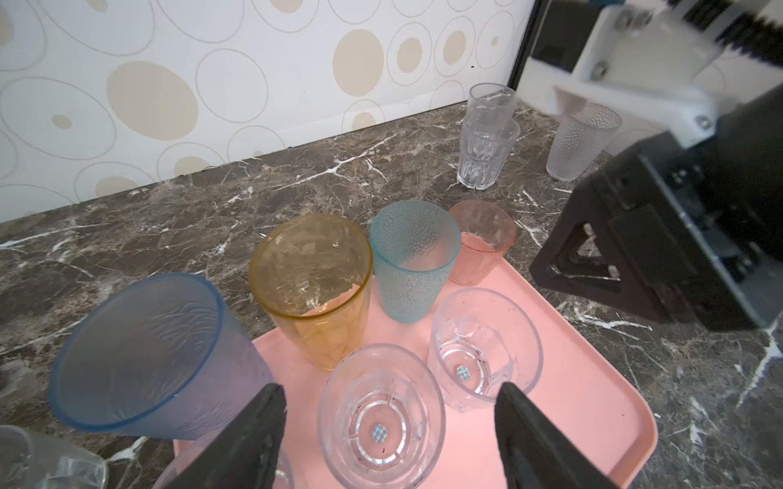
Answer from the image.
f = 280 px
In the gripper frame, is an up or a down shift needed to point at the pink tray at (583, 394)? down
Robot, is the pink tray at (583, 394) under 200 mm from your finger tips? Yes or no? no
